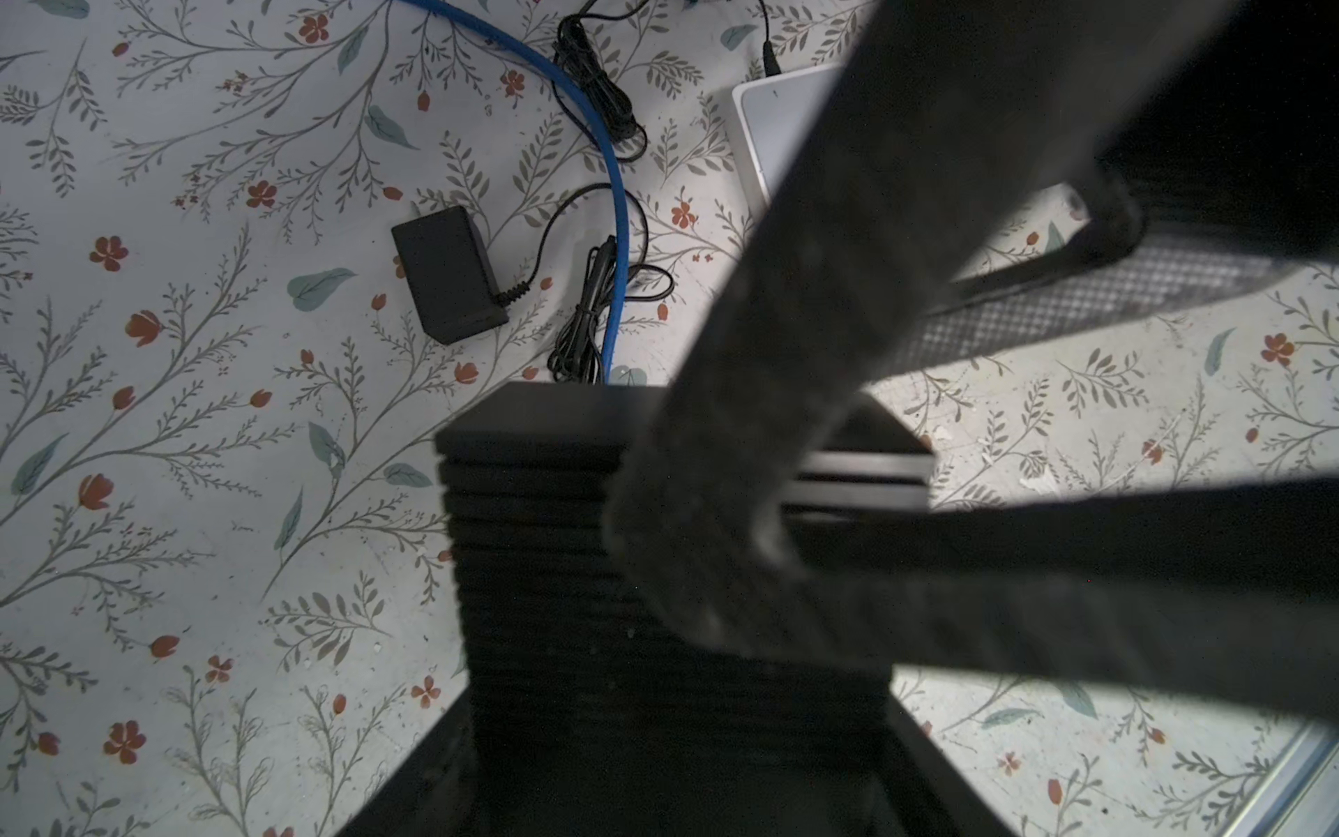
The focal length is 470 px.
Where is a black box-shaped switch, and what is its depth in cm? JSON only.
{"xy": [443, 257], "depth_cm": 21.7}
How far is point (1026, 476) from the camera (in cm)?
25.0
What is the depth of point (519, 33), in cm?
25.8
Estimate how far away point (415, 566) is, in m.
0.225
